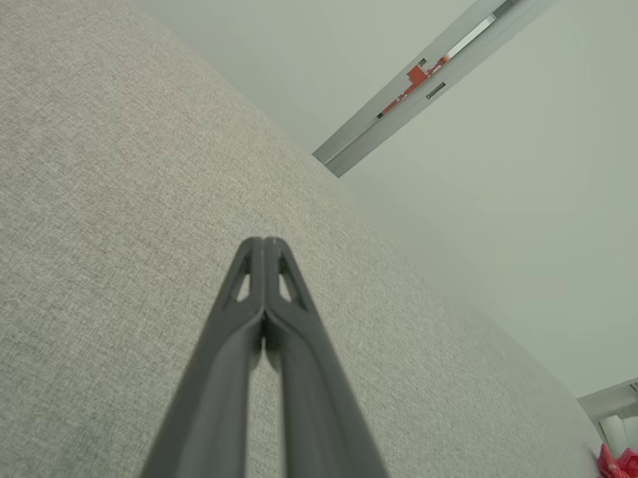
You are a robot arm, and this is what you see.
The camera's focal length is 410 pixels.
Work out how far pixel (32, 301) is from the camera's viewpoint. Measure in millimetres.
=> 147 millimeters.
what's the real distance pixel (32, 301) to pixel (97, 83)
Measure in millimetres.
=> 165 millimeters.
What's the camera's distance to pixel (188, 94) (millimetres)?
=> 322 millimeters.
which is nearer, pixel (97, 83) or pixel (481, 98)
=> Pixel (97, 83).
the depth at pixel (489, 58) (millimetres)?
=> 684 millimeters.
